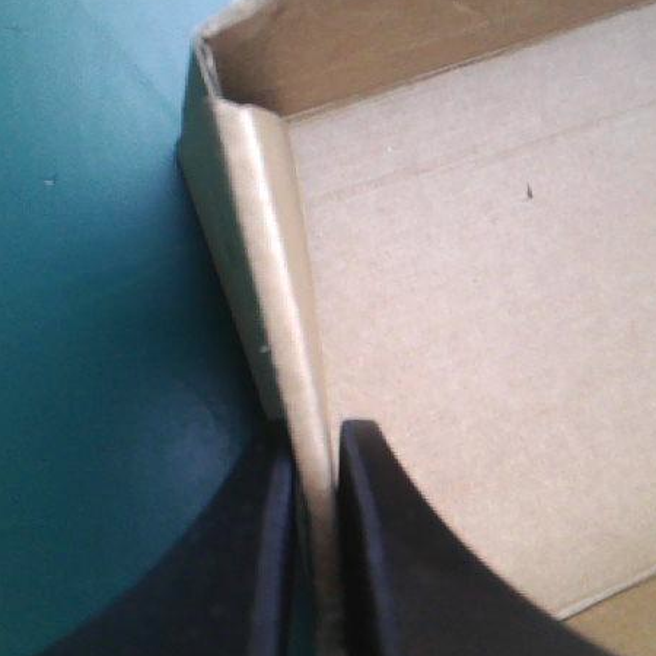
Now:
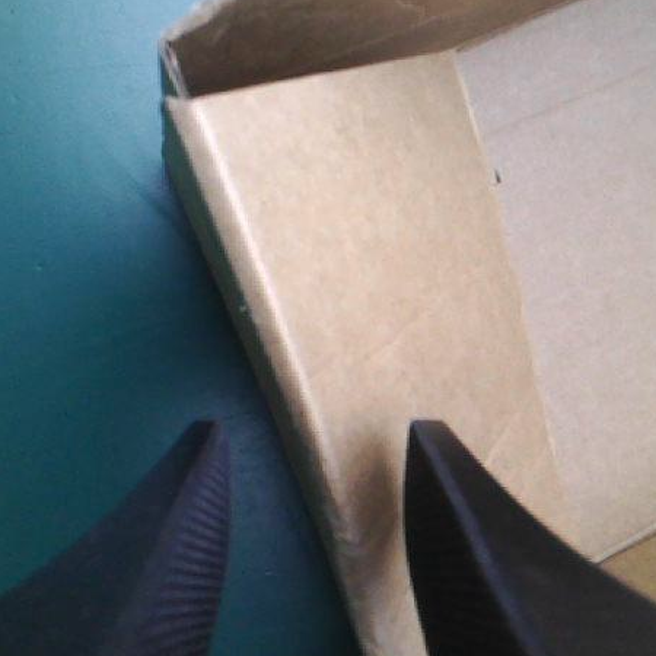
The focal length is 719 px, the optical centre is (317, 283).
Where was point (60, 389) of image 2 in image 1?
[61, 317]
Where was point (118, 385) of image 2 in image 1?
[125, 318]
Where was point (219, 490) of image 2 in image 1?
on the gripper
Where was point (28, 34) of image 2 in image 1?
out of view
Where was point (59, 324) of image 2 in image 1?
[65, 246]
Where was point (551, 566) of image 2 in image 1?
on the gripper
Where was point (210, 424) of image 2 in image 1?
on the gripper
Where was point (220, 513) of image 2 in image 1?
on the gripper
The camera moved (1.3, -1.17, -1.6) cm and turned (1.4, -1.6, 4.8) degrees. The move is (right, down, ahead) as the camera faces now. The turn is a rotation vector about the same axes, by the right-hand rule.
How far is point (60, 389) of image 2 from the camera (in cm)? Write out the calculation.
In image 1: (61, 317)
Lens distortion: small
Without the rotation = (61, 317) rotated by (-1.4, 1.6, -4.8) degrees = (87, 355)
Disparity in y = 355 − 389 = -34 px
Pixels from centre = 355 − 283 = 72 px
Depth = (focal length × move down − pixels from centre × move ahead) / disparity = (719 × (-1.17) − 72 × (-1.6)) / (-34) = (-841.23 − (-115.2)) / (-34) = -726.03 / (-34) = 21.4 cm
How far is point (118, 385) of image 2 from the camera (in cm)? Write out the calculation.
In image 1: (125, 318)
Lens distortion: small
Without the rotation = (125, 318) rotated by (-1.4, 1.6, -4.8) degrees = (150, 350)
Disparity in y = 350 − 385 = -35 px
Pixels from centre = 350 − 283 = 67 px
Depth = (focal length × move down − pixels from centre × move ahead) / disparity = (719 × (-1.17) − 67 × (-1.6)) / (-35) = (-841.23 − (-107.2)) / (-35) = -734.03 / (-35) = 21.0 cm
